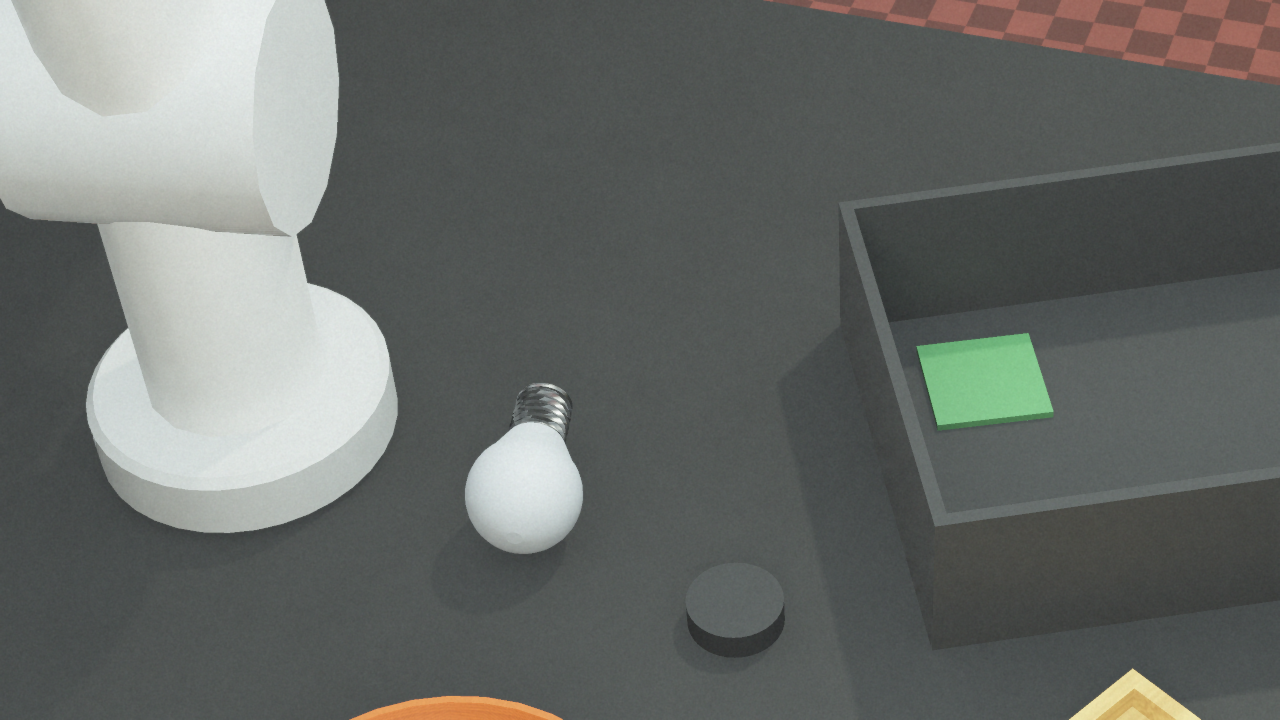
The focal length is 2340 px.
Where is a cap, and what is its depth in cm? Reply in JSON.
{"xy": [735, 610], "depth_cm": 96.5}
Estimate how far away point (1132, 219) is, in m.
1.074
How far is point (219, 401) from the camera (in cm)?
101.5
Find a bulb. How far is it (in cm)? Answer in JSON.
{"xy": [527, 477], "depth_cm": 98.0}
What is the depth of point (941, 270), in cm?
108.1
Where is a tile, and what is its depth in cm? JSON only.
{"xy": [984, 382], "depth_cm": 106.0}
